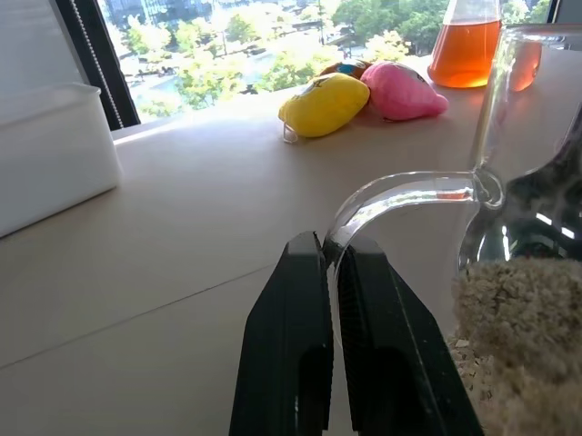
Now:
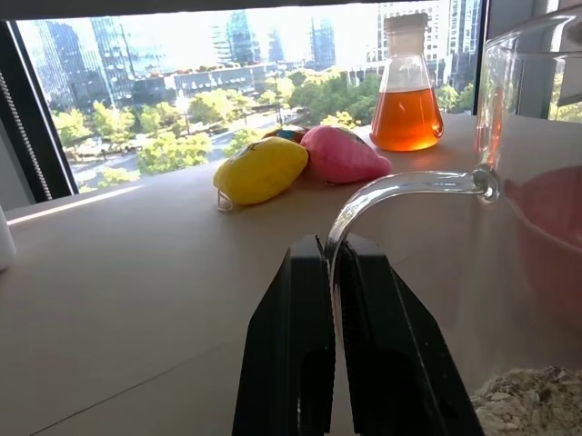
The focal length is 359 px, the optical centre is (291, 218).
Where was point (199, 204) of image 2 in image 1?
[266, 136]
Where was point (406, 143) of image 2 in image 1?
[465, 80]
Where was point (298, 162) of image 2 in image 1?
[360, 99]
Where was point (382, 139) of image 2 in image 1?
[440, 74]
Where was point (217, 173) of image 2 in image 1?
[284, 107]
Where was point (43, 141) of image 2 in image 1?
[106, 66]
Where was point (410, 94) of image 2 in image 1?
[475, 27]
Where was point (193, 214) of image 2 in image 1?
[262, 145]
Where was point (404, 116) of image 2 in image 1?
[466, 51]
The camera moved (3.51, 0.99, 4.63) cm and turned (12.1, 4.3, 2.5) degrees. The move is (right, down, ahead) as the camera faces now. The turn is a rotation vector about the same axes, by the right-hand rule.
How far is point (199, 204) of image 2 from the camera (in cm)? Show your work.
Same point in image 1: (266, 136)
Lens distortion: small
Corrected for the turn = (266, 136) rotated by (-12.1, -4.3, -2.5) degrees = (238, 215)
Parallax in x = 238 − 199 = 39 px
Pixels from centre = 238 − 291 = -53 px
Depth = (focal length × move right − pixels from centre × move ahead) / parallax = (359 × 3.51 − (-53) × 4.63) / 39 = (1260.09 − (-245.39)) / 39 = 1505.48 / 39 = 38.6 cm
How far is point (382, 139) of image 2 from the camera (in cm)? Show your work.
Same point in image 1: (440, 74)
Lens distortion: small
Corrected for the turn = (440, 74) rotated by (-12.1, -4.3, -2.5) degrees = (397, 154)
Parallax in x = 397 − 382 = 15 px
Pixels from centre = 397 − 291 = 106 px
Depth = (focal length × move right − pixels from centre × move ahead) / parallax = (359 × 3.51 − 106 × 4.63) / 15 = (1260.09 − 490.78) / 15 = 769.31 / 15 = 51.3 cm
